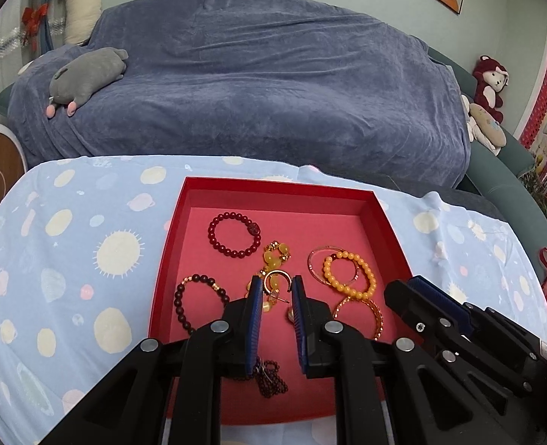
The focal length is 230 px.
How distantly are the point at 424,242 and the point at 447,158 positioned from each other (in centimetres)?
88.6

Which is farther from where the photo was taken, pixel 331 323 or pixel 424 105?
pixel 424 105

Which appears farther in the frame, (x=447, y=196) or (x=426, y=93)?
(x=426, y=93)

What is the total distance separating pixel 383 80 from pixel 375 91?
98mm

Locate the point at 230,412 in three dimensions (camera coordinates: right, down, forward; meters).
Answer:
(-0.036, 0.159, 0.144)

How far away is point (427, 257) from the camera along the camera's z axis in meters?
0.291

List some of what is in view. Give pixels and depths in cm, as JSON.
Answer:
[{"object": "red tray", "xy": [275, 186], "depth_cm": 27.6}, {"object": "gold earring", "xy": [275, 279], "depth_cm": 23.7}]

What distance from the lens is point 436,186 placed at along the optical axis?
1.465ft

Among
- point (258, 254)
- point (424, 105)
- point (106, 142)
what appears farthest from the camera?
point (424, 105)

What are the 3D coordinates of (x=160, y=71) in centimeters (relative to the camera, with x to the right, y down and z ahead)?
(-55.3, -72.9, 86.0)

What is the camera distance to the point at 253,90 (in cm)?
75.2

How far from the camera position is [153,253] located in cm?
23.8

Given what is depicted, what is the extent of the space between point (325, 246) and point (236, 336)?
214 millimetres

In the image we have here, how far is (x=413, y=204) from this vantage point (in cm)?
36.7

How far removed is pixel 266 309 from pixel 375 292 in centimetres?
12.9

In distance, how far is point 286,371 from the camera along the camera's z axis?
6.99 inches

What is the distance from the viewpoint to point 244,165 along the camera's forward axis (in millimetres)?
369

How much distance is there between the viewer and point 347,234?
11.71 inches
